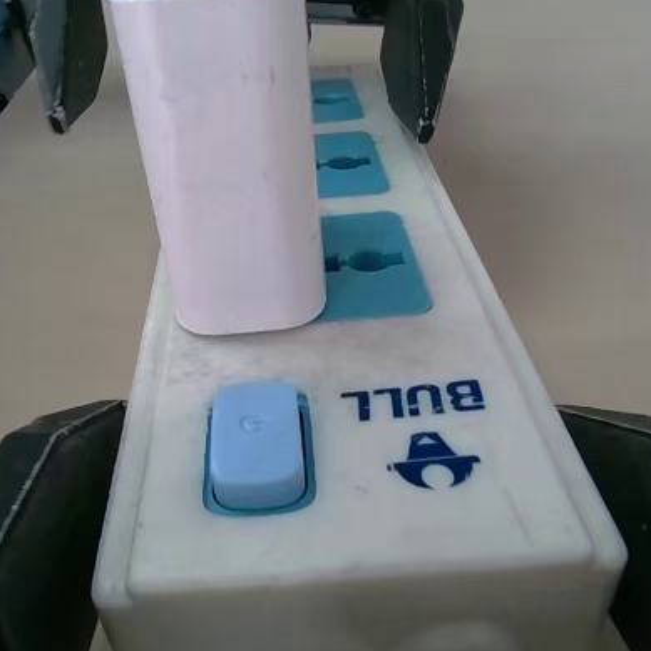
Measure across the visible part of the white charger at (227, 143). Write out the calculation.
True size ≈ 2.2 cm
Edges: (142, 150), (314, 137)
Apparent size = √((314 - 142)² + (150 - 137)²) = 172 px
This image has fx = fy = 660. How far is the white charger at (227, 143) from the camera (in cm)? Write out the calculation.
Depth = focal length · true size / apparent size = 660 · 2.2 / 172 = 8.4 cm
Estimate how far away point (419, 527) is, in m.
0.070
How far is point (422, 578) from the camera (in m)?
0.067
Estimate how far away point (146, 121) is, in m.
0.080
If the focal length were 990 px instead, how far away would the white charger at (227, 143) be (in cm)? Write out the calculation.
Depth = focal length · true size / apparent size = 990 · 2.2 / 172 = 12.7 cm
